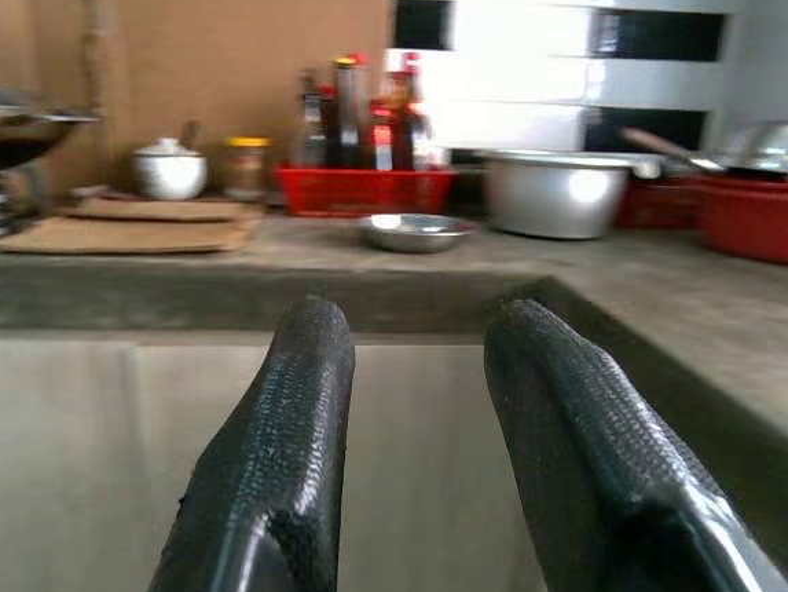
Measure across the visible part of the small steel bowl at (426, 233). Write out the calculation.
Real span ≈ 14.2 cm
Edge pixels: (362, 233), (471, 233)
Span in the image = 471 − 362 = 109 px
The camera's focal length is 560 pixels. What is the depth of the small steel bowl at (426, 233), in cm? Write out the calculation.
Distance = focal length × real span / span in the image = 560 × 14.2 / 109 = 73.0 cm
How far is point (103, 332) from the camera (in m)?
0.643
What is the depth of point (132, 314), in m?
0.638
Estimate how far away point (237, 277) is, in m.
0.631
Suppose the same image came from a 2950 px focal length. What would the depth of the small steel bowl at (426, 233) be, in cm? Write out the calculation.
Distance = focal length × real span / span in the image = 2950 × 14.2 / 109 = 384.3 cm
